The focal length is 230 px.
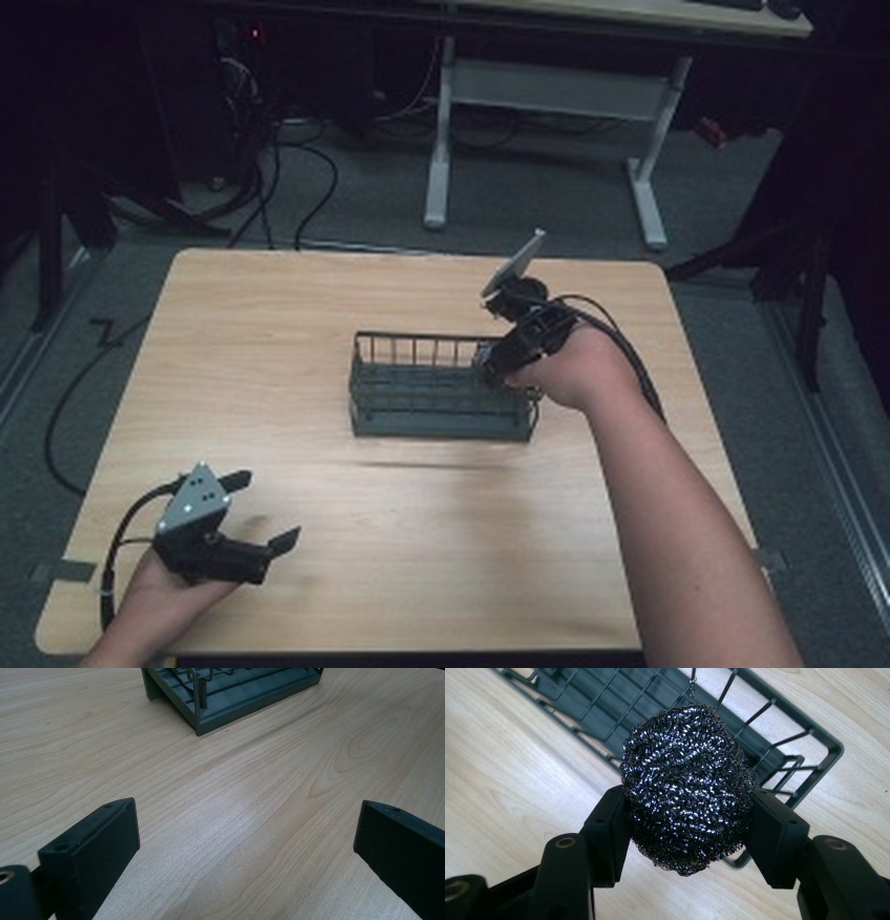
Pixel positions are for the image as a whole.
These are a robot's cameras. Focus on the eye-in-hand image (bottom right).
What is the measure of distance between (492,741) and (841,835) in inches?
14.71

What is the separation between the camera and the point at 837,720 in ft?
0.723

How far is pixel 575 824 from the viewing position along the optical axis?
24.2 cm

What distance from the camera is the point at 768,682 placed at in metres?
0.222

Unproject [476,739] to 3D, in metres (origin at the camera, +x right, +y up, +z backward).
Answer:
(-0.204, 0.059, -0.243)

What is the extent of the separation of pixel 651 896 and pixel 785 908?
0.140m

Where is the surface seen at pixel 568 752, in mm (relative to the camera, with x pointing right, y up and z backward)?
(-103, 43, -237)

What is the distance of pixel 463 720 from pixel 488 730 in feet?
0.098

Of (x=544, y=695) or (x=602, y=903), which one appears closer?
(x=544, y=695)

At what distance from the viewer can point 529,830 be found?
246 mm

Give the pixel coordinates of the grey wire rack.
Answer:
(813, 737)

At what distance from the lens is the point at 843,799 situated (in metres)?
0.224

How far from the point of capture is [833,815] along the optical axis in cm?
22.5

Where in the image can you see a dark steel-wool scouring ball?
[687,786]

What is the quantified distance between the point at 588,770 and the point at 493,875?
16.1cm

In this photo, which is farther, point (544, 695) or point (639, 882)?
point (639, 882)

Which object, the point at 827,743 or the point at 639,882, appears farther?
the point at 639,882

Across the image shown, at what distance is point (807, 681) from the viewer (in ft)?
0.722

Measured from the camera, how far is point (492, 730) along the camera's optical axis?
0.241 m
